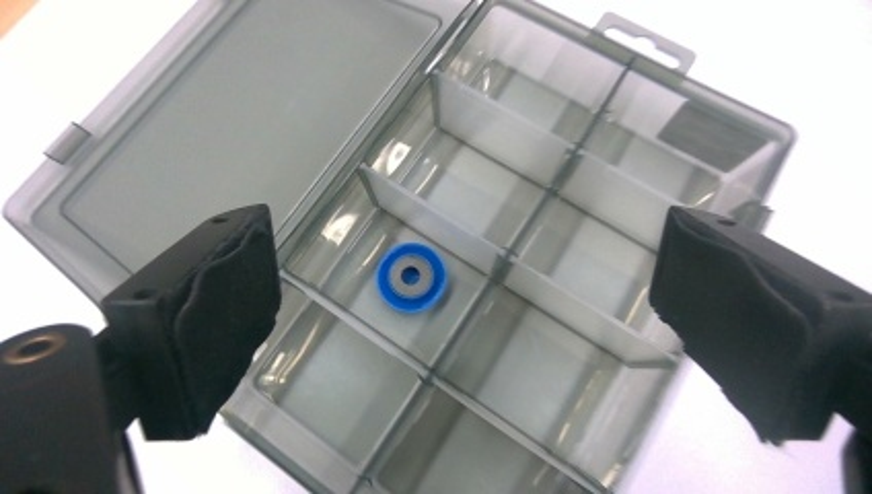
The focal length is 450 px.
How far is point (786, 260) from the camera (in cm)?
7.1
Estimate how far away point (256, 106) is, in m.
0.222
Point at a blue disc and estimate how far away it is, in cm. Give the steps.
Position in the image: (410, 272)
Endpoints: (377, 277), (445, 277)
Size in pixels = 445 − 377 = 68 px
Real size ≈ 2.9 cm
Depth = focal length × real size / size in pixels = 450 × 2.9 / 68 = 19.2 cm
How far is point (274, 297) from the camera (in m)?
0.092
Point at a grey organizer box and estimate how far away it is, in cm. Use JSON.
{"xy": [453, 126], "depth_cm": 20.5}
